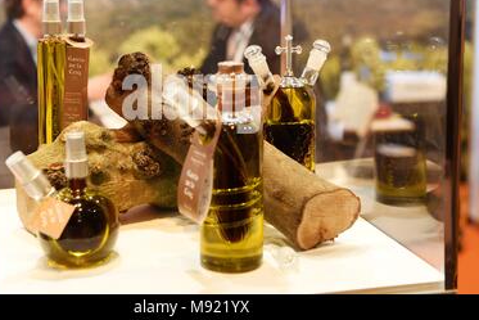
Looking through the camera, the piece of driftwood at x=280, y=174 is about 119.9 cm away.
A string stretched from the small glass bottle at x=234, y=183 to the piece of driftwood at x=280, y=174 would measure 10.2 cm.
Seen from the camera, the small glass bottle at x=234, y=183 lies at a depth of 111.3 cm.
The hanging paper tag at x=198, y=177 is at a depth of 108.2 cm.
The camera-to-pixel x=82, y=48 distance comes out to 129.6 cm.
